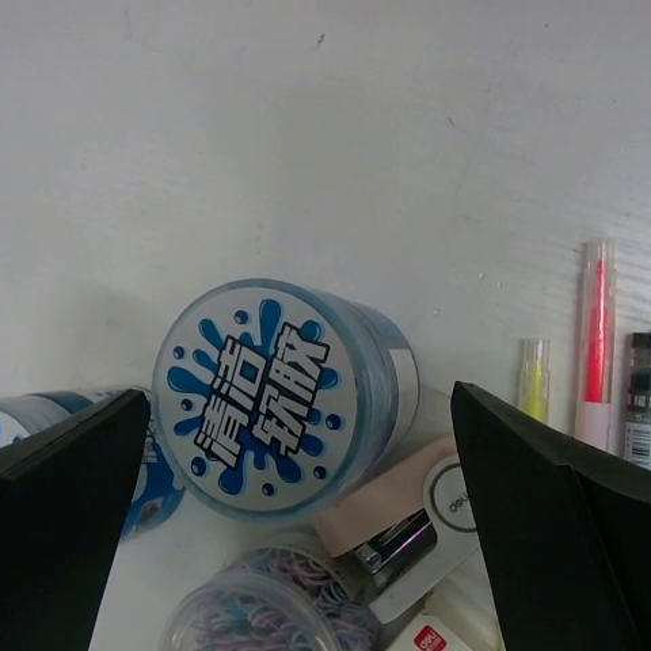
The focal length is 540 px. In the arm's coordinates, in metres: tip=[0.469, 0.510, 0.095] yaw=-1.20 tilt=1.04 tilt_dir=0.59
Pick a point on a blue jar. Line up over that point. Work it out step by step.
Blue jar: at (285, 387)
Going straight down, the gripper lands at: (298, 398)
Offset right in the image ≈ 0.001 m
Offset up in the image ≈ 0.003 m
Image right, in the arm's axes = (cos(yaw), sin(yaw)) = (cos(-1.20), sin(-1.20)) = (0.362, -0.932)
Image up, in the arm's axes = (-sin(yaw), cos(yaw)) = (0.932, 0.362)
Move = offset right · image right + offset up · image up = 0.001 · (0.362, -0.932) + 0.003 · (0.932, 0.362) = (0.003, 0.000) m
Target = tip + move = (0.469, 0.510) + (0.003, 0.000) = (0.472, 0.510) m
Length of the move = √(0.003² + 0.000²) = 0.003 m
Lined up already (within 0.02 m)? 0.003 < 0.02, so yes
